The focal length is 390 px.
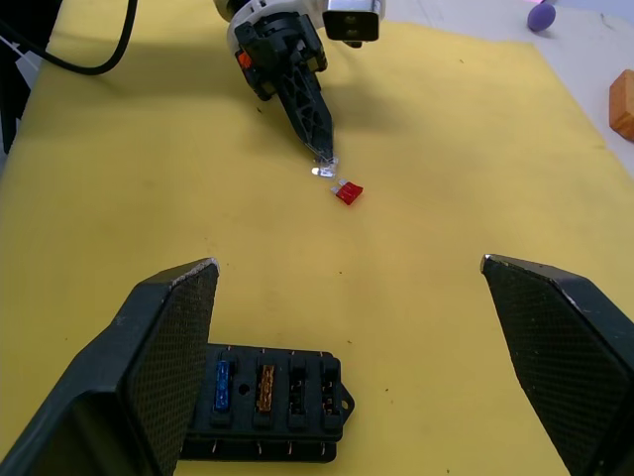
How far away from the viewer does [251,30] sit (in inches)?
10.54

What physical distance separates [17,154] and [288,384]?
0.220 meters

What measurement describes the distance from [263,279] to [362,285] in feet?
0.189

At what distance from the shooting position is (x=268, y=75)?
0.927 ft

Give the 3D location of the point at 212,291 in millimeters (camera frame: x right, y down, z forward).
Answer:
(-28, 14, 101)

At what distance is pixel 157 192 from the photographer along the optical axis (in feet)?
0.781

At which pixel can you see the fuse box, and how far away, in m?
(269, 411), 0.163 m

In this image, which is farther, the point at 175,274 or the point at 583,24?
the point at 583,24

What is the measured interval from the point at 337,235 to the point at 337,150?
0.249 feet

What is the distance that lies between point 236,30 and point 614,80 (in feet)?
1.638

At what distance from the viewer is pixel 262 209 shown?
0.245 metres

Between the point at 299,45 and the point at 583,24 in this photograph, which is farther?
the point at 583,24

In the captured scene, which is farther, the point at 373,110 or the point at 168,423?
the point at 373,110

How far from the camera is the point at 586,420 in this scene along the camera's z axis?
0.067 metres

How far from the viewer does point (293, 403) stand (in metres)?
0.172

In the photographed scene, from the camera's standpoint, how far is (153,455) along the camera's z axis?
6.4cm

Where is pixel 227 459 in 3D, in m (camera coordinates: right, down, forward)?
(-0.041, 0.096, 0.167)

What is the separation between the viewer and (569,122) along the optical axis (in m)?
0.400
